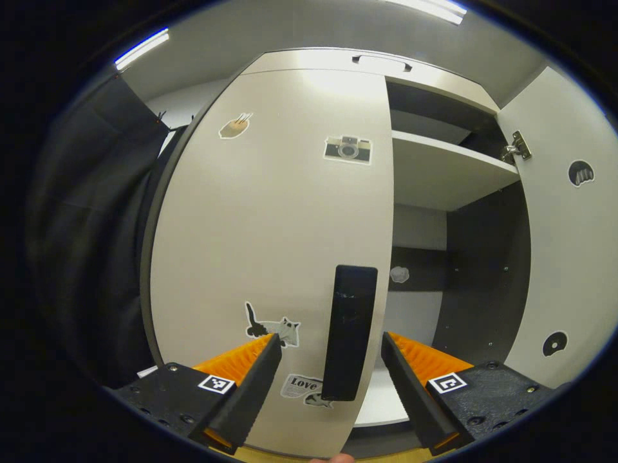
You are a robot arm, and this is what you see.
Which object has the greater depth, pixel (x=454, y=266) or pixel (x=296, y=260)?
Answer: pixel (x=454, y=266)
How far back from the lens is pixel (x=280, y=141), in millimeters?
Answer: 207 millimeters
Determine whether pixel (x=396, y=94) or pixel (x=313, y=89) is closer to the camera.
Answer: pixel (x=313, y=89)
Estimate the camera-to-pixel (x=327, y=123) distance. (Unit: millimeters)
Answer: 210 millimeters
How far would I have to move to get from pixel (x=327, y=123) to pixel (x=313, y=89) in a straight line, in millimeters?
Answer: 90 millimeters
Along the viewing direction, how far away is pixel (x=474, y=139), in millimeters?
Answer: 302 millimeters
